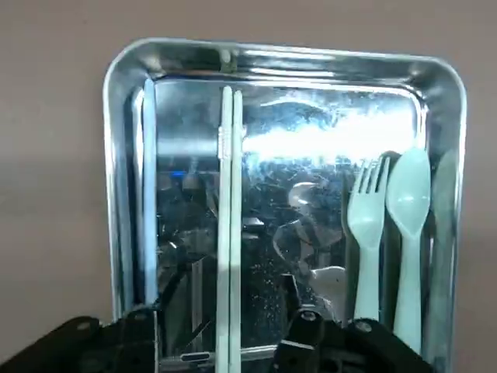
What lateral offset do the fingertips have to make up to be aligned with the white fork @ <365, 210>, in metres?
Answer:
Right 0.077 m.
Operator question: how far should I jog the arm left/right and up/down to center on the white spoon @ <409, 202>, in metres?
Answer:
Right 0.106 m, then up 0.039 m.
How far is the white fork @ <365, 210> from me, looking through this camera, in metres?
Answer:
0.180 m.
For alignment with the white fork @ <365, 210>, how much vertical motion in the tool frame does the gripper need, in metres?
Answer:
Up 0.036 m.
